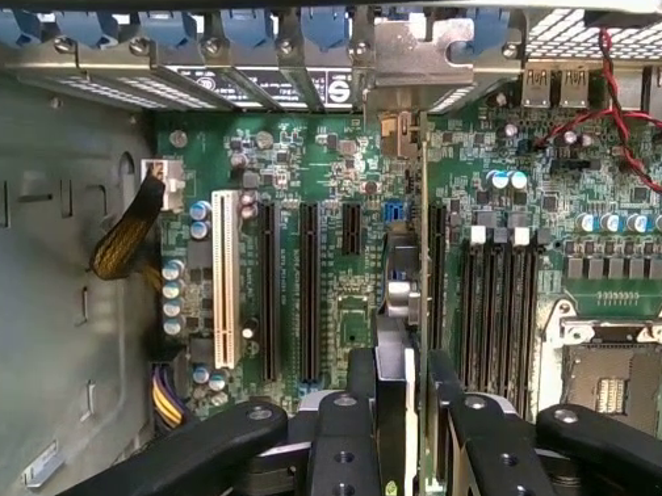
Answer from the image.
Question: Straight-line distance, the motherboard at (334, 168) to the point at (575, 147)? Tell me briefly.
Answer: Roughly 4.7 inches.

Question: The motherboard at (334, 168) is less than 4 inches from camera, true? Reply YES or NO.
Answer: NO

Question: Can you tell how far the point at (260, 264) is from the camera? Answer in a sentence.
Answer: It's 10.2 inches away.

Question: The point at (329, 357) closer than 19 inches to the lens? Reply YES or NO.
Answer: YES

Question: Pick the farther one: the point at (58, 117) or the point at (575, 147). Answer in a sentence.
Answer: The more distant is the point at (575, 147).

